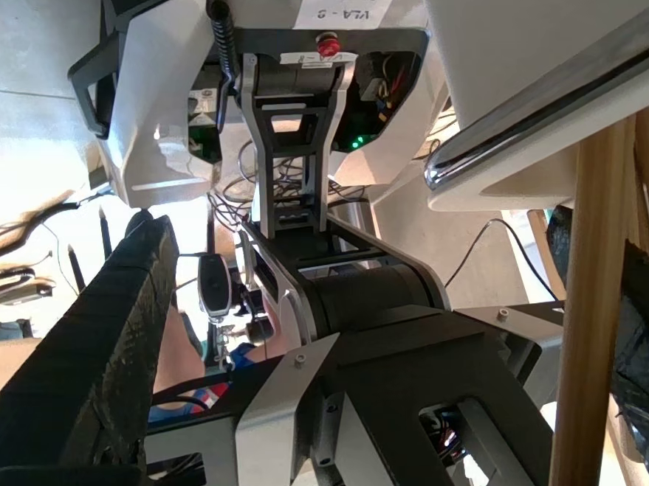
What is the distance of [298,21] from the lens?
0.534m

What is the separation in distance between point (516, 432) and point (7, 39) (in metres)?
0.914

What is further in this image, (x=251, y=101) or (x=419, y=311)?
(x=251, y=101)

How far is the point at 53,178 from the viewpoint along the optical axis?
1.218 meters

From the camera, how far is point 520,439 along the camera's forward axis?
1.299 ft

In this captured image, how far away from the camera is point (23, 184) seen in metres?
1.221

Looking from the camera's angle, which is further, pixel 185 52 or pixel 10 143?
pixel 10 143

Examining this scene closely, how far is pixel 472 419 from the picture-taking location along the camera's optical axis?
0.428m

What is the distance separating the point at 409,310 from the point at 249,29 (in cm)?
35.5

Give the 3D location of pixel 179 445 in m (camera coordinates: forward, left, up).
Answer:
(0.388, 0.119, -0.167)

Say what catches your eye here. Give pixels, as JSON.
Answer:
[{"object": "chopsticks", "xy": [589, 337]}, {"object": "chrome rack rail", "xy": [589, 85]}]

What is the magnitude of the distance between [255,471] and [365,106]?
617 millimetres

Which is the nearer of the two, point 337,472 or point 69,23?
point 337,472

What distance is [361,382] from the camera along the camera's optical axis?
427mm

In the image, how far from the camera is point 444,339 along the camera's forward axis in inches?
18.30

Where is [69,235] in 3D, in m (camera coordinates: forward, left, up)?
(1.517, 0.815, 0.023)

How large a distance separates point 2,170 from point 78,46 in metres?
0.494

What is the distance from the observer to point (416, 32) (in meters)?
0.590
